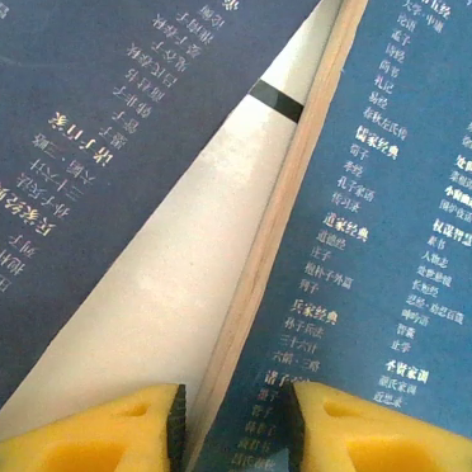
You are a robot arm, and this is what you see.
How far forward is the blue book at [458, 237], measured from the fingertips along where the gripper points? [centimeters] Tell me briefly. -> 2.3 centimeters in the pointing direction.
Left or right: where is the blue book at [458, 237] relative to the jaws? Tell me briefly. -> From what I can see, right.
tell me up or down in the wrist image to point at the blue book at [458, 237]
Tell me briefly. -> Up.
